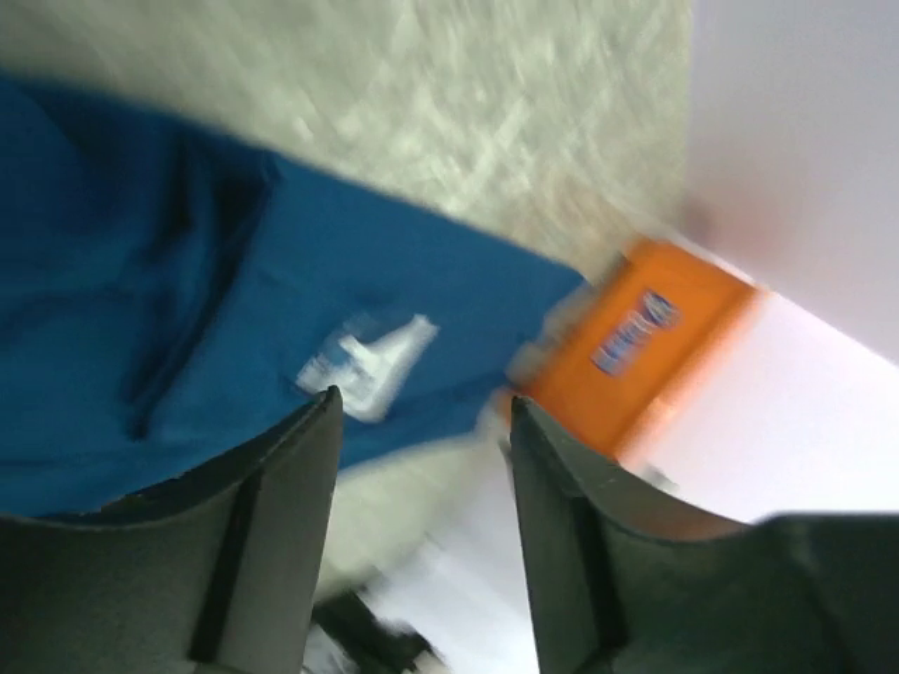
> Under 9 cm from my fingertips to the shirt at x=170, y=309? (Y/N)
N
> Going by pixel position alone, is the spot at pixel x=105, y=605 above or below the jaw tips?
below
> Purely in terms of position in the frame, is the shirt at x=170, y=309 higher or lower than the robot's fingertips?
higher
